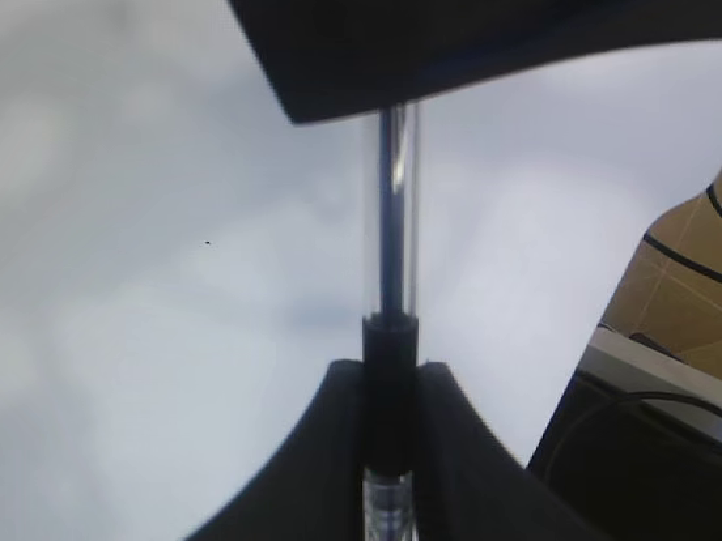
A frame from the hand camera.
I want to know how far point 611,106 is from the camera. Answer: ~14.8 inches
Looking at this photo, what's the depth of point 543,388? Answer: ~14.1 inches
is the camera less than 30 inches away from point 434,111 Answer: Yes
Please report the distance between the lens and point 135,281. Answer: ~13.0 inches
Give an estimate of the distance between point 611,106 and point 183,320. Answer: ~10.7 inches
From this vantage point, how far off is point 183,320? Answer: ~13.1 inches
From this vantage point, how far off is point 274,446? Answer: ~13.1 inches
